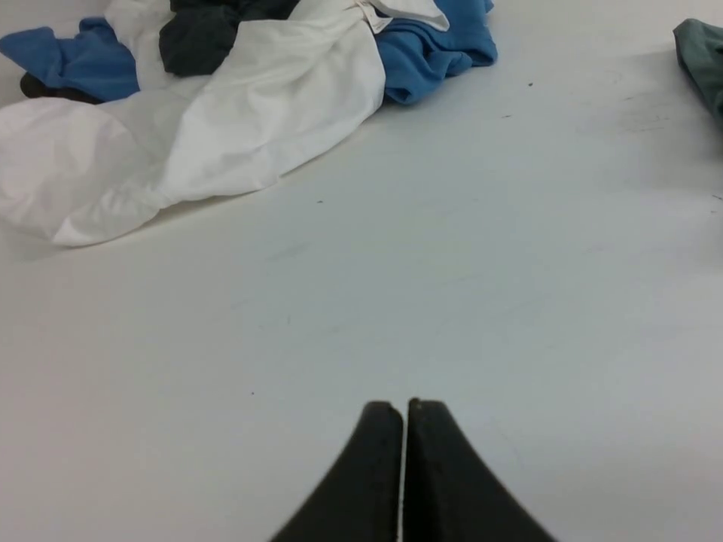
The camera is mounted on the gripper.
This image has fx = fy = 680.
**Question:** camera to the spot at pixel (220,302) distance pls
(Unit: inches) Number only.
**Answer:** 14.1

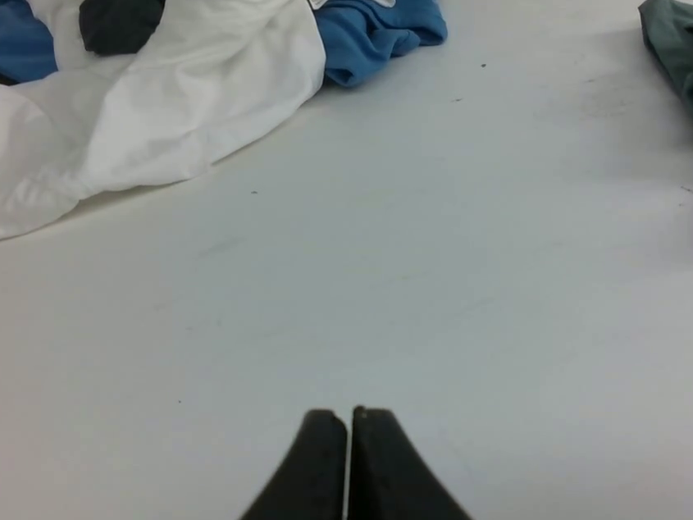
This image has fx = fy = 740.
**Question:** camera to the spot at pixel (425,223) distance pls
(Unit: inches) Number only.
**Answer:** 14.5

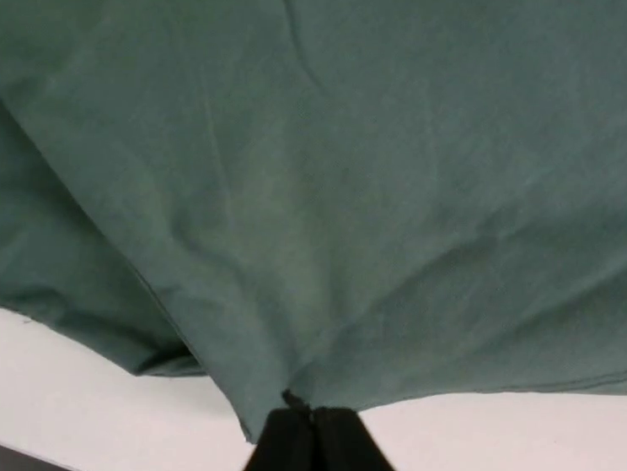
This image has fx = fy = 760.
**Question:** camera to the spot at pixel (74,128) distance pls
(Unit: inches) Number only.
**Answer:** 9.4

